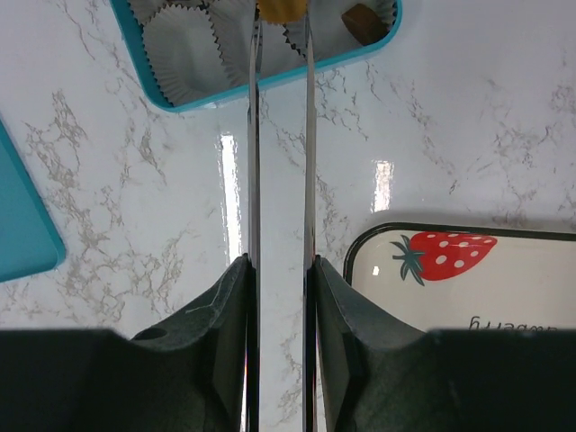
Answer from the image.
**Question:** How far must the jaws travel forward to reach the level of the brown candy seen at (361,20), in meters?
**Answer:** 0.183

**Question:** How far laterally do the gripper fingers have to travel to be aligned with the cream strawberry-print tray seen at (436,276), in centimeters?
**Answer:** right: 14.2

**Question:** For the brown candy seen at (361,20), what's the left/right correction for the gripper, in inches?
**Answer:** right: 2.2

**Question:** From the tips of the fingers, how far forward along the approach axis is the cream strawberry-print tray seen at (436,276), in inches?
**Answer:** 3.4

